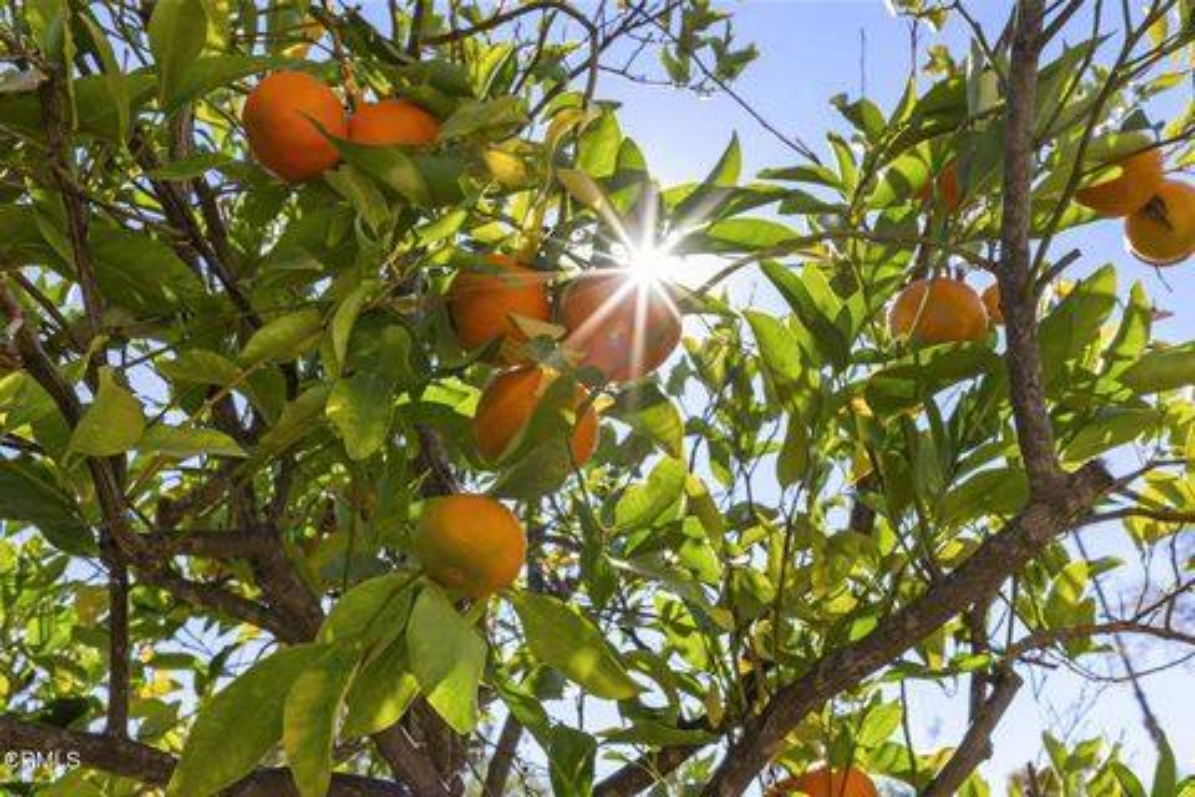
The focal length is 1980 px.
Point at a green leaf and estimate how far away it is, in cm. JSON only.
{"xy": [446, 658], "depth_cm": 105.6}
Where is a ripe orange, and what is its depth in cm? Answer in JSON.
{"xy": [621, 325], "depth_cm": 123.4}
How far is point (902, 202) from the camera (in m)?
1.455
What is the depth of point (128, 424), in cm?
111.9
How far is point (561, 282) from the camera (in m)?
1.301
